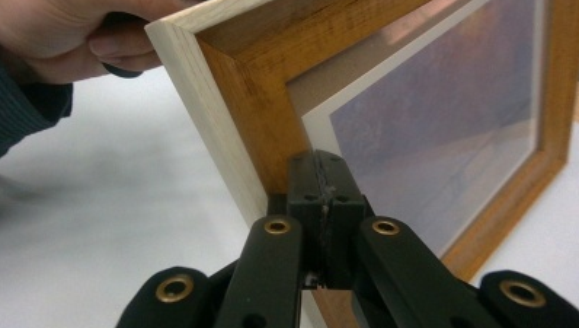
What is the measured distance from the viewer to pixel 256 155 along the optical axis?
0.097 metres

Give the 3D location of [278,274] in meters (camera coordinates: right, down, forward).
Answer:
(-0.002, 0.020, 0.058)

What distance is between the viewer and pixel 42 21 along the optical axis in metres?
0.142

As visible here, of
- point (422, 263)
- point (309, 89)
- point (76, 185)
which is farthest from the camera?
point (76, 185)

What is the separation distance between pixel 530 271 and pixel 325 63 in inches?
8.19

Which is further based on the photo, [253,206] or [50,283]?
[50,283]

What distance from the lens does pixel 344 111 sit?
0.129 m

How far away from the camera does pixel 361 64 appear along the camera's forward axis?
5.04 inches

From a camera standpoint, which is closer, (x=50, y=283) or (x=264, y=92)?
(x=264, y=92)

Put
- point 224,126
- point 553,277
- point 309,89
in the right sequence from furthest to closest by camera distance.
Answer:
point 553,277 > point 309,89 > point 224,126

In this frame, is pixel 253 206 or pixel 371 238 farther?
pixel 253 206

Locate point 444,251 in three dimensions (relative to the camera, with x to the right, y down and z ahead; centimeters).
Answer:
(10.6, 6.0, 21.8)

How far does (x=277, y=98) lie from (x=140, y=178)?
235mm

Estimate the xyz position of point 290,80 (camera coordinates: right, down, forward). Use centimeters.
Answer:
(0.0, -2.8, 10.6)

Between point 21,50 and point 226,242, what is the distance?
0.169 m

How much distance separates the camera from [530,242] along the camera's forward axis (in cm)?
22.7

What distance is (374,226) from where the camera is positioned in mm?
73

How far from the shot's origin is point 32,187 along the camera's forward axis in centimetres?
29.0

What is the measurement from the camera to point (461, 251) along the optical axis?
8.66 inches

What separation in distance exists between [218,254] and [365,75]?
0.557ft

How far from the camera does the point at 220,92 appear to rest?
0.086 m

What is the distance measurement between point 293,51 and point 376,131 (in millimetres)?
66

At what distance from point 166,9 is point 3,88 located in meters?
0.099
